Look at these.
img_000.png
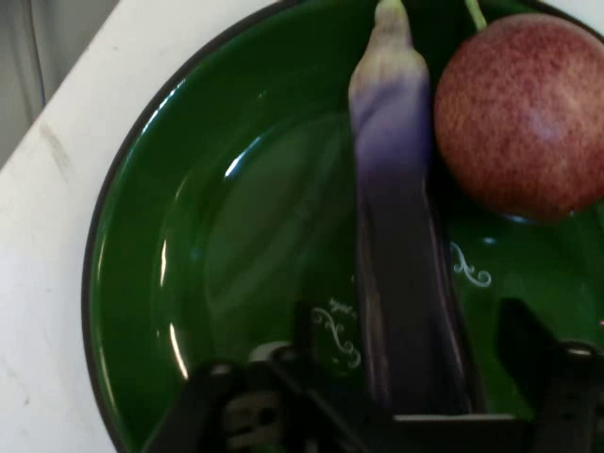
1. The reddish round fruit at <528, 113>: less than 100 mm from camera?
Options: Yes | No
No
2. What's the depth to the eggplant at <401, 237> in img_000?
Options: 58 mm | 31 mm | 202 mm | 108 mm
202 mm
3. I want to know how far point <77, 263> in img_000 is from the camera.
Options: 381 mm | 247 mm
247 mm
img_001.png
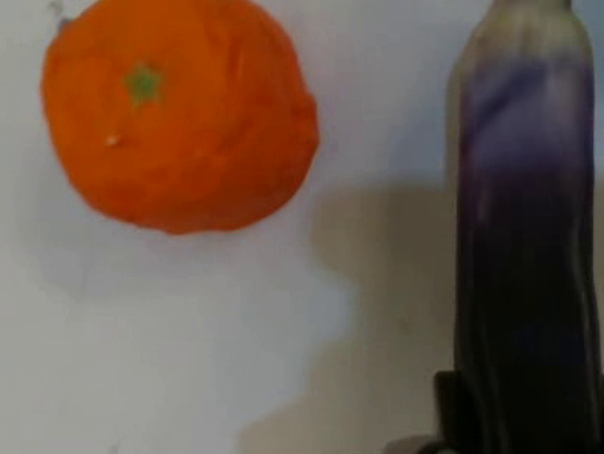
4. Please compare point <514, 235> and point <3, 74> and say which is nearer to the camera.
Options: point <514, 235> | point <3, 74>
point <514, 235>
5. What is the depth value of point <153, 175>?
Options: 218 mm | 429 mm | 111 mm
218 mm
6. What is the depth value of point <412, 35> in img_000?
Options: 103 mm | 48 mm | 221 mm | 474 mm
221 mm
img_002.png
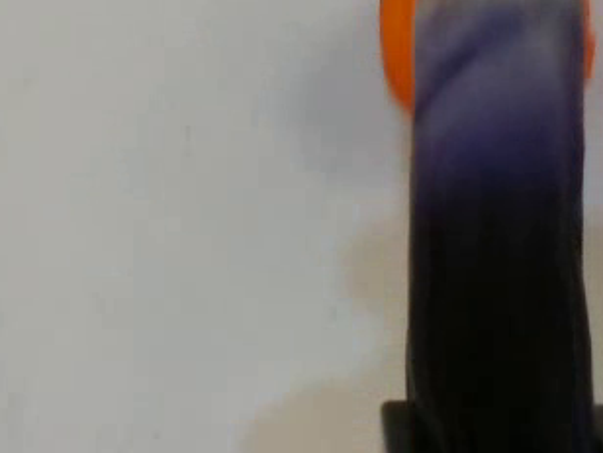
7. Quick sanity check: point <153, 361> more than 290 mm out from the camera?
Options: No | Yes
Yes
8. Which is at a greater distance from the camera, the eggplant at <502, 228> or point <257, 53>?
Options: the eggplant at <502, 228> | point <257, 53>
point <257, 53>
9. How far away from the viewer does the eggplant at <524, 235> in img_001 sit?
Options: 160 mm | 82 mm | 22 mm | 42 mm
160 mm
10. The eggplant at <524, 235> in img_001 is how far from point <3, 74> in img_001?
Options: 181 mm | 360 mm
181 mm
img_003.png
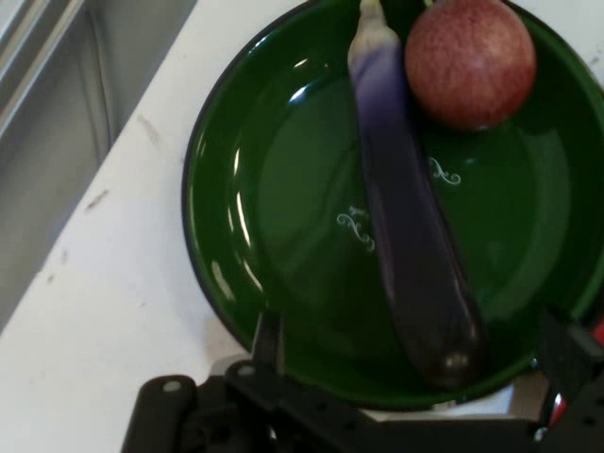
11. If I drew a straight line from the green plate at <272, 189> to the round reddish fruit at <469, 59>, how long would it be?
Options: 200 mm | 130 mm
130 mm
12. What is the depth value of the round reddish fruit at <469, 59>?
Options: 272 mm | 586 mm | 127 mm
272 mm
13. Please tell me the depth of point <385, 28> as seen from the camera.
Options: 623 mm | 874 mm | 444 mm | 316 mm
316 mm
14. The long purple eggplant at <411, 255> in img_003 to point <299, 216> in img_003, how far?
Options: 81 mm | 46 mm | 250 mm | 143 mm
81 mm
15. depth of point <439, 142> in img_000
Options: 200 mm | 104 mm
200 mm
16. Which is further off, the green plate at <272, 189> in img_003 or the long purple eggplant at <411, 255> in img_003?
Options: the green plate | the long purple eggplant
the green plate
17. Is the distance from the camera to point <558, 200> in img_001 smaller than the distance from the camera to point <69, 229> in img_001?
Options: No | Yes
Yes
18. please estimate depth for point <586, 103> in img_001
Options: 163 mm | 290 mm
163 mm
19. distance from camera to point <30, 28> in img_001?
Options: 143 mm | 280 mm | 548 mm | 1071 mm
280 mm
